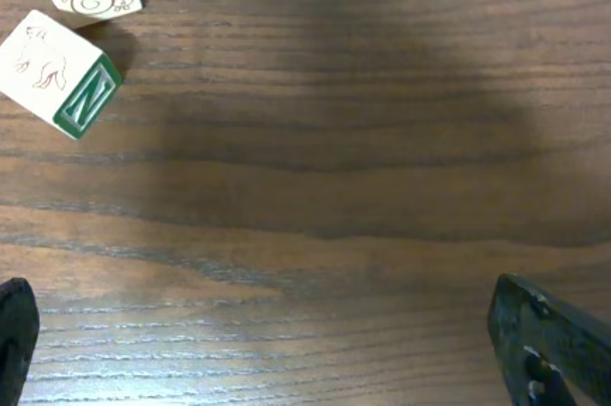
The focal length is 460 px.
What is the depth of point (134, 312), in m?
0.17
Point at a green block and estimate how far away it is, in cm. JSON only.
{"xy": [91, 96], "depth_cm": 16.7}
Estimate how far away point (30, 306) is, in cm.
9.4
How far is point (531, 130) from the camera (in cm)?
19.2
